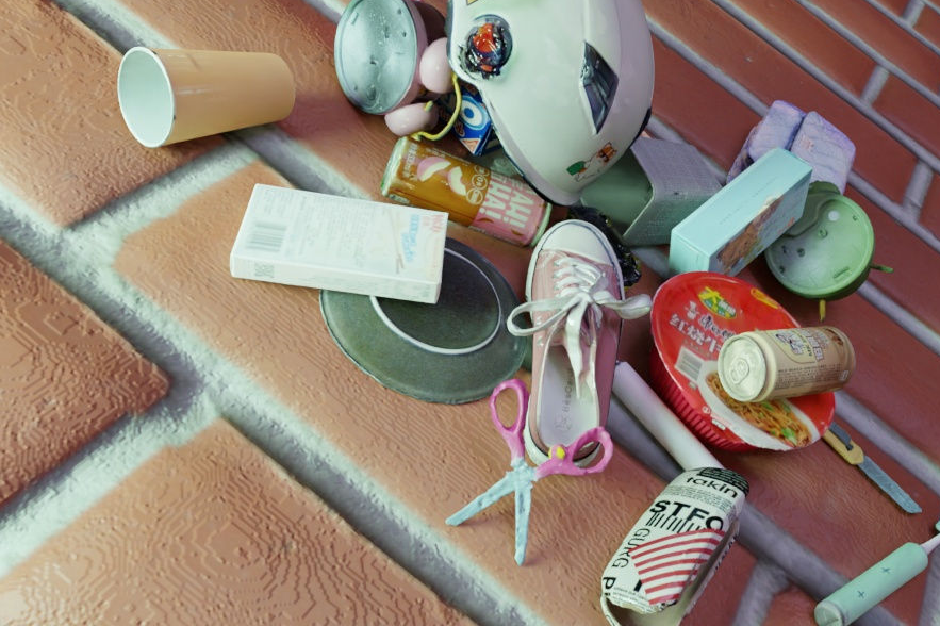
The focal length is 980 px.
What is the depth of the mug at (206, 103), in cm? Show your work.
Edge pixels: (116, 96), (294, 104)
True span: about 14.7 cm
Apparent span = sqrt((294 - 116)^2 + (104 - 96)^2) = 178 px
Depth = focal length * true span / apparent span = 980 * 14.7 / 178 = 80.9 cm
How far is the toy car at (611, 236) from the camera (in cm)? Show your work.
Edge pixels: (576, 204), (639, 281)
True span: about 9.6 cm
Apparent span = sqrt((639 - 576)^2 + (281 - 204)^2) = 99 px
Depth = focal length * true span / apparent span = 980 * 9.6 / 99 = 95.0 cm
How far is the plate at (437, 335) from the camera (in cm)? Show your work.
Edge pixels: (346, 356), (512, 288)
True span: about 14.7 cm
Apparent span = sqrt((512 - 346)^2 + (356 - 288)^2) = 179 px
Depth = focal length * true span / apparent span = 980 * 14.7 / 179 = 80.5 cm
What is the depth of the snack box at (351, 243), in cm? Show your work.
Edge pixels: (237, 231), (443, 259)
True span: about 16.5 cm
Apparent span = sqrt((443 - 237)^2 + (259 - 231)^2) = 208 px
Depth = focal length * true span / apparent span = 980 * 16.5 / 208 = 77.7 cm
